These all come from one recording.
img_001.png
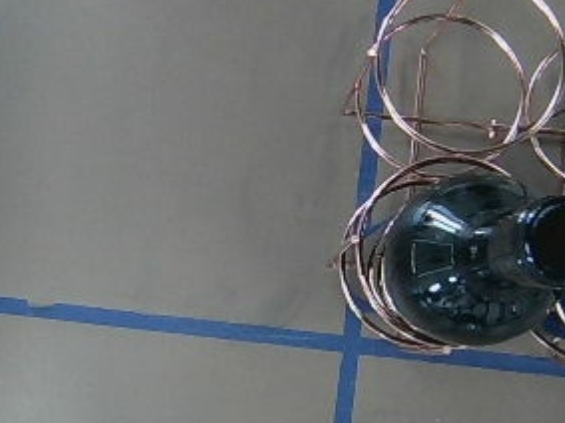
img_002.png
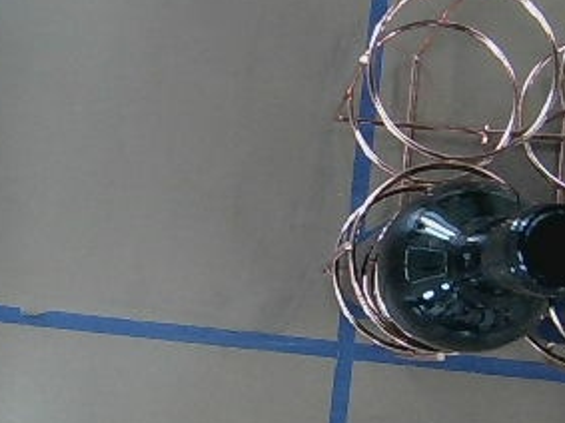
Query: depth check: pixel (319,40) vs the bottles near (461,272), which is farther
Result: I'd go with pixel (319,40).
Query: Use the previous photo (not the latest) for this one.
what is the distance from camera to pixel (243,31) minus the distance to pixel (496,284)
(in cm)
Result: Looks like 20.0 centimeters.
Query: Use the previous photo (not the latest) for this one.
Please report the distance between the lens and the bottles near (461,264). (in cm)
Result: Roughly 36.2 centimeters from the viewpoint.
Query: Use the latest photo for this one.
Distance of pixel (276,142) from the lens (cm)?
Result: I'd say 55.0 centimeters.
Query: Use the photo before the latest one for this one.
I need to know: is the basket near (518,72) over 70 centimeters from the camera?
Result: nope
